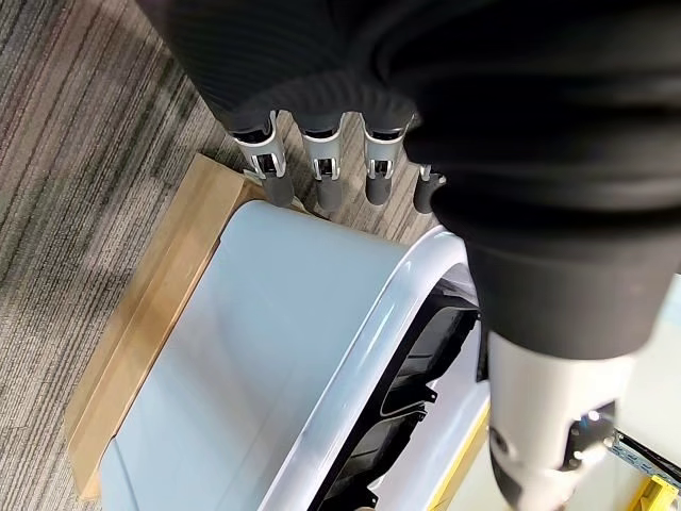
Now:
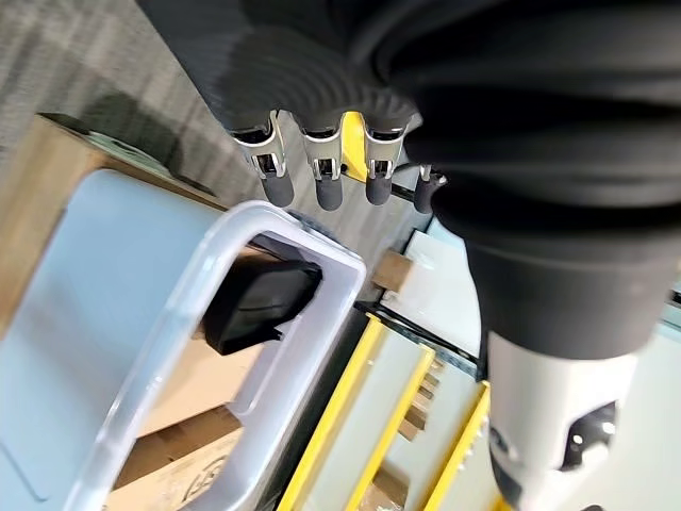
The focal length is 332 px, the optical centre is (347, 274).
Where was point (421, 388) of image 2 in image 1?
hidden
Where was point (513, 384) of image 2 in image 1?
on the gripper
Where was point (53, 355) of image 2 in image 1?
[196, 399]
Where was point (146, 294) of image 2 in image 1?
[306, 337]
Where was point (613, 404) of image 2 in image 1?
on the gripper
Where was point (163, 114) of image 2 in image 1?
[303, 151]
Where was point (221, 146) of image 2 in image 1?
[352, 181]
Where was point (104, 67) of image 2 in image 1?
hidden
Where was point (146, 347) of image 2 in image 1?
[312, 413]
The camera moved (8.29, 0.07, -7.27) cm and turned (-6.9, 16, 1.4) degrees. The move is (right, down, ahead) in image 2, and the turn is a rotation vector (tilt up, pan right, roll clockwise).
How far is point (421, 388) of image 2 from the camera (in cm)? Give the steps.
Match in image 1: hidden, so can't triangulate
Depth ≈ 170.8 cm
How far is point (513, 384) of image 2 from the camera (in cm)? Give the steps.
Match in image 1: it moves with the camera, so can't triangulate
Depth ≈ 7.0 cm
